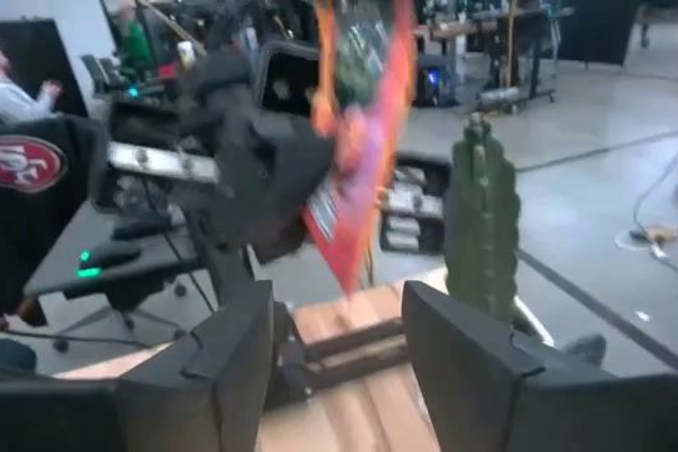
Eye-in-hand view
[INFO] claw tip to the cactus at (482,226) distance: 30 cm
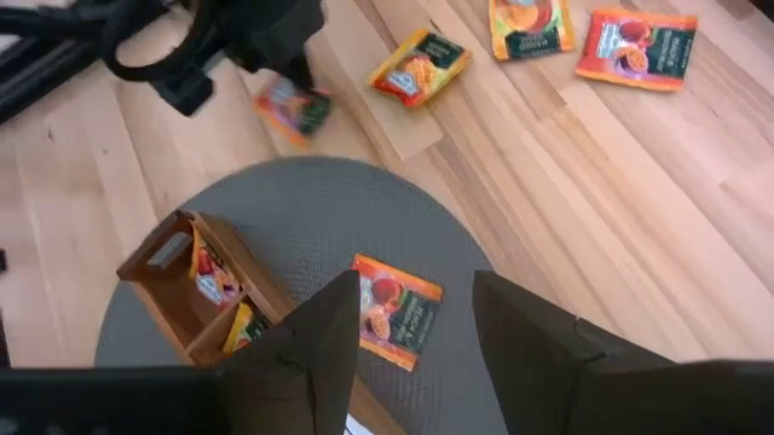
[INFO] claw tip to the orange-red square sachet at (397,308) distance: 20 cm
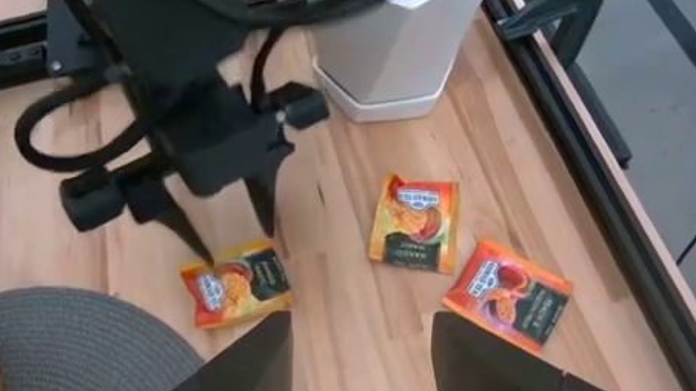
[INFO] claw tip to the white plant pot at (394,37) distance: 29 cm
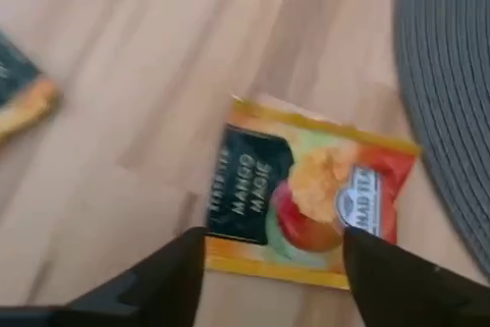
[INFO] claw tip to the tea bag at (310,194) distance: 3 cm
